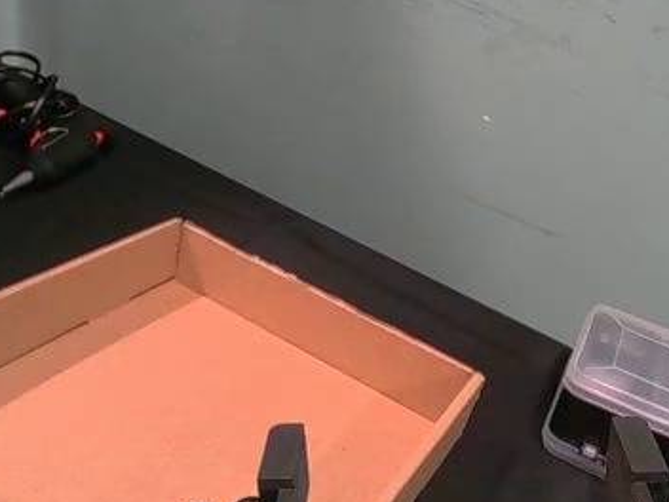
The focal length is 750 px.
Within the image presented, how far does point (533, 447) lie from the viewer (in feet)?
1.30

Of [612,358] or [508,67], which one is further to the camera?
[508,67]

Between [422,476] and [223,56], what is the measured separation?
0.70m

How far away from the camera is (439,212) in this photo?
818 mm

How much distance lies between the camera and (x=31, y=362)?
37.5 cm

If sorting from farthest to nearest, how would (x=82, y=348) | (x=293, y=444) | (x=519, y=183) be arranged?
1. (x=519, y=183)
2. (x=82, y=348)
3. (x=293, y=444)

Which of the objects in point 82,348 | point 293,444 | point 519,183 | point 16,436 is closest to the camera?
point 293,444

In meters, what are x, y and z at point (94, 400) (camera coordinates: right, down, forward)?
(-0.110, 0.068, 0.362)

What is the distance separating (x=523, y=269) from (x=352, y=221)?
0.706 feet

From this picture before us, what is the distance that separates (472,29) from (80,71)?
612 mm

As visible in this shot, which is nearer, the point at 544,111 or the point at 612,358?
the point at 612,358

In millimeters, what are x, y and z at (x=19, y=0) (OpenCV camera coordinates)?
(-458, -367, 1109)

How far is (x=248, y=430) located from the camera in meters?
0.37

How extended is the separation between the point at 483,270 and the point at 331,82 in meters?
0.27

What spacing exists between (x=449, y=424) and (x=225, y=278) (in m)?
0.16

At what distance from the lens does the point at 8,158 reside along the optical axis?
1.801 ft

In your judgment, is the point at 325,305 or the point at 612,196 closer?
the point at 325,305

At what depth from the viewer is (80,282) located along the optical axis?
0.39m

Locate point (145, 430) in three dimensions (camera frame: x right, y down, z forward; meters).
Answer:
(-0.084, 0.080, 0.352)

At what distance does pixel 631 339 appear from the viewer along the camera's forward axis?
414mm

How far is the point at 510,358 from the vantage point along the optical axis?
0.46 metres

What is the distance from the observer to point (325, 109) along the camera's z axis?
2.823 feet

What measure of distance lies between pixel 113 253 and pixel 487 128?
46.2 centimetres
